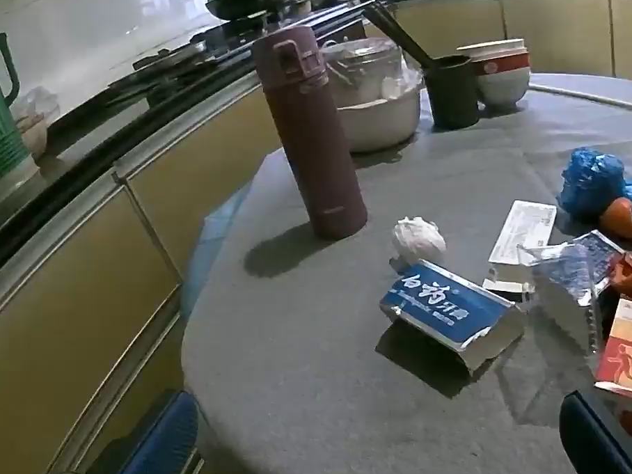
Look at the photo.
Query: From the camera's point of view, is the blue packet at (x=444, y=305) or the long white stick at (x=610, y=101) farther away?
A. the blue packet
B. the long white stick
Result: B
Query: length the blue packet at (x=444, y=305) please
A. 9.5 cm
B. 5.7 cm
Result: A
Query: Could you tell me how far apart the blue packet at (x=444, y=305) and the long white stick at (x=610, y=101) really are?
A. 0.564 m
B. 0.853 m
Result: A
